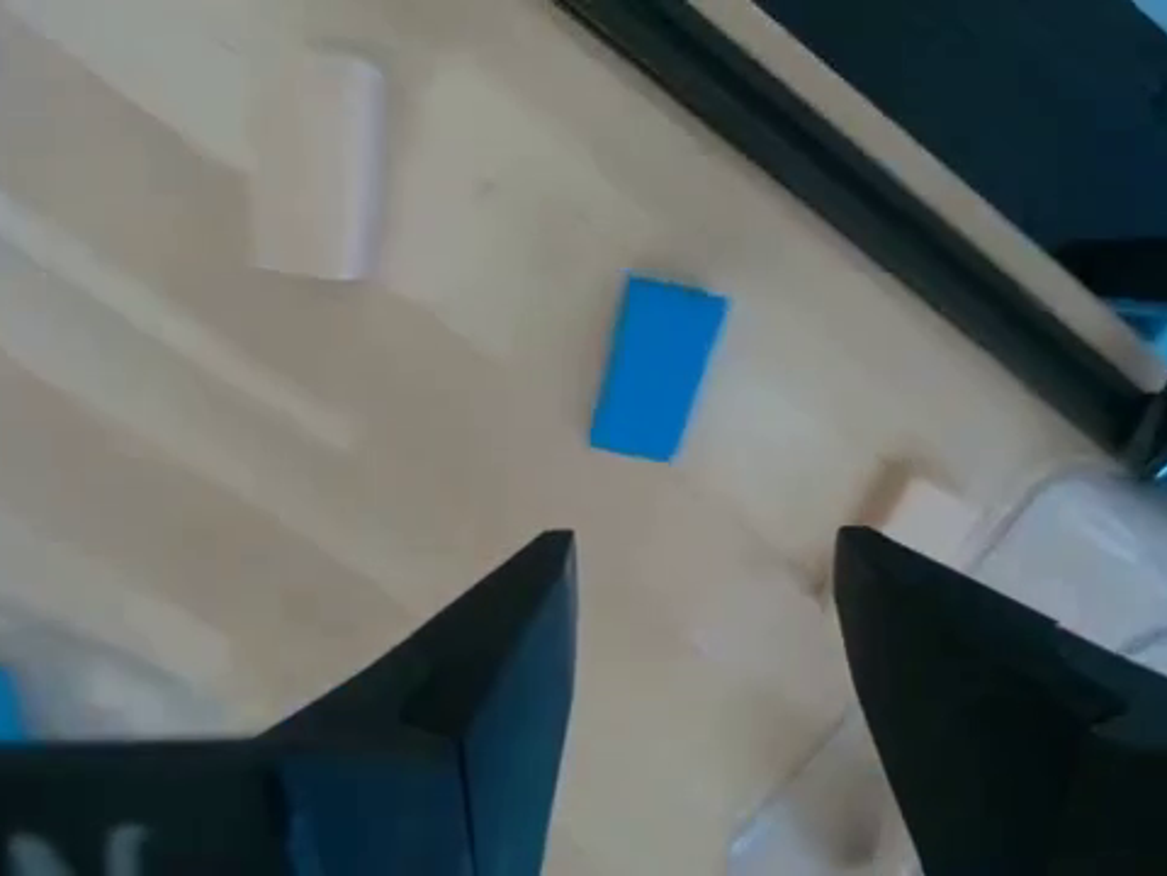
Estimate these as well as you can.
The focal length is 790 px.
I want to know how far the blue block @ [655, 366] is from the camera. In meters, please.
0.264 meters
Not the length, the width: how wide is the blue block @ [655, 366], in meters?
0.032 meters
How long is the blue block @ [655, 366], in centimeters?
6.3 centimeters
